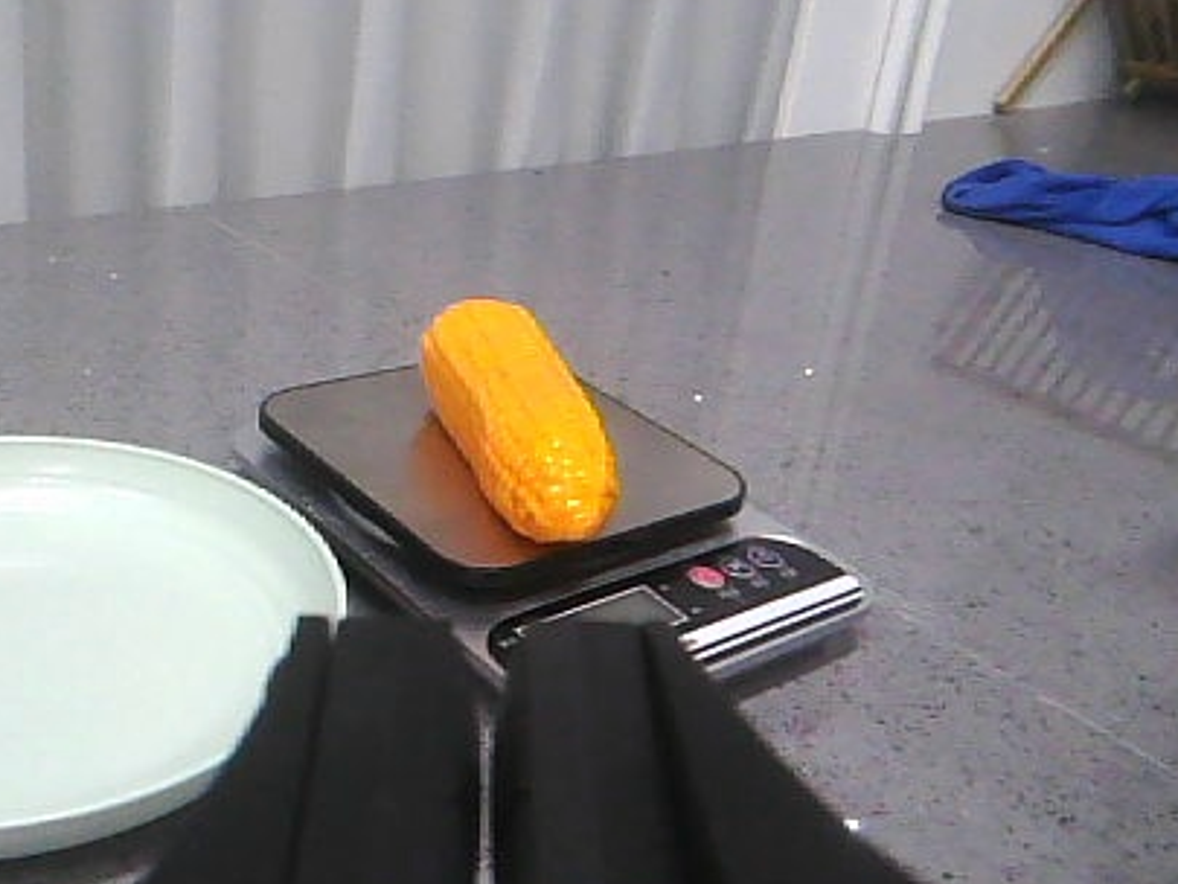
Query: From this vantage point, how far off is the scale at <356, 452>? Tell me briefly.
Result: The distance from the camera to the scale at <356, 452> is 0.492 m.
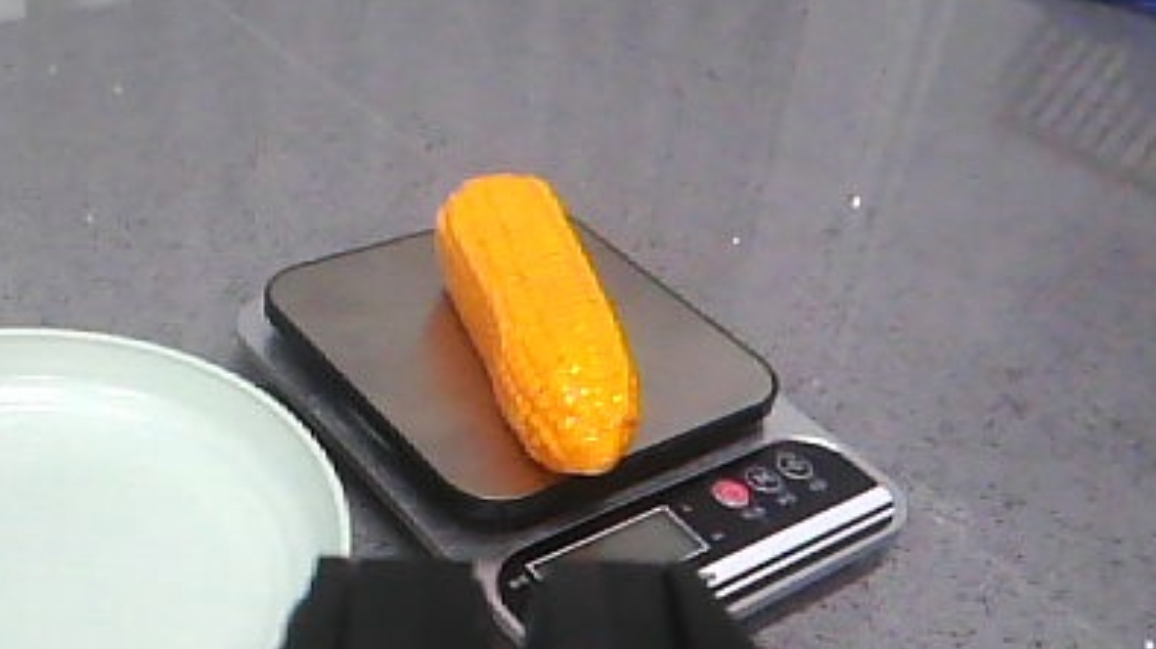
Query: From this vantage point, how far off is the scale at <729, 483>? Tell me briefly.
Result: The distance from the camera to the scale at <729, 483> is 0.447 m.
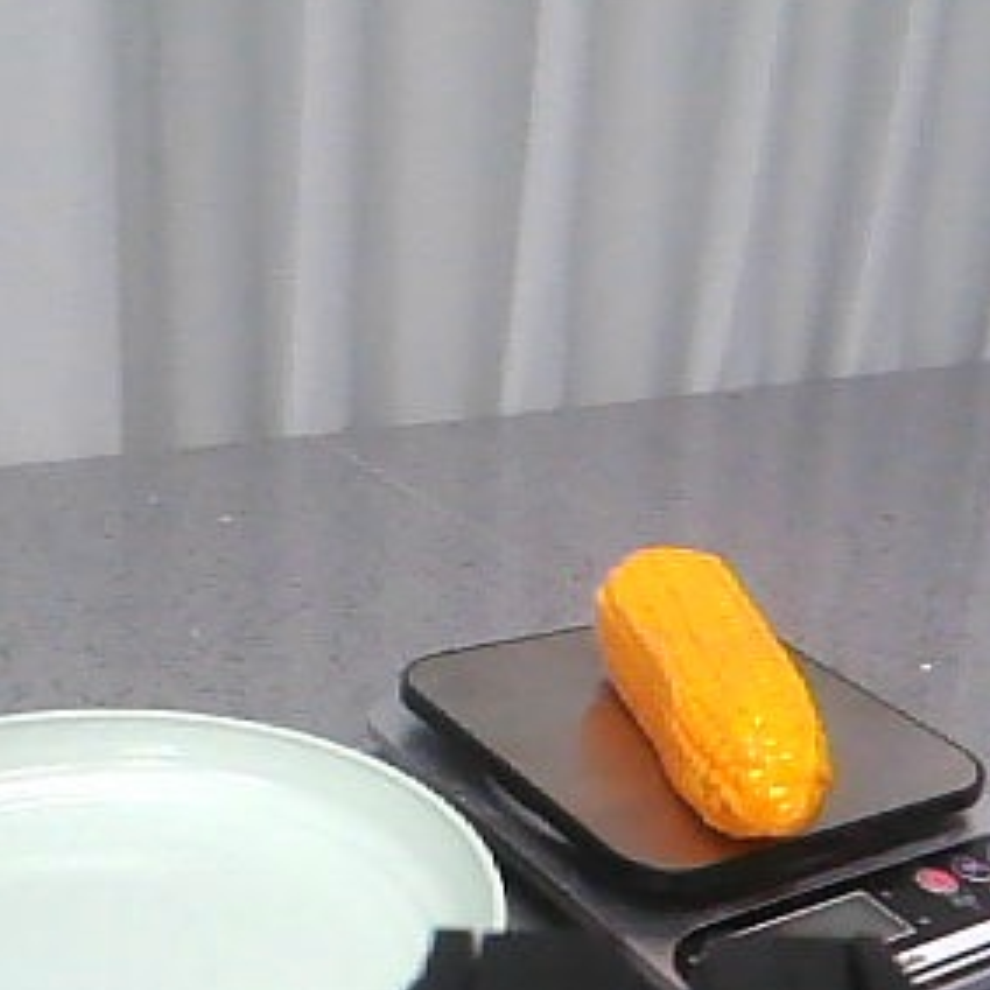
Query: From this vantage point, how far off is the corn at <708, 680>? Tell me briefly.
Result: The distance from the camera to the corn at <708, 680> is 0.462 m.
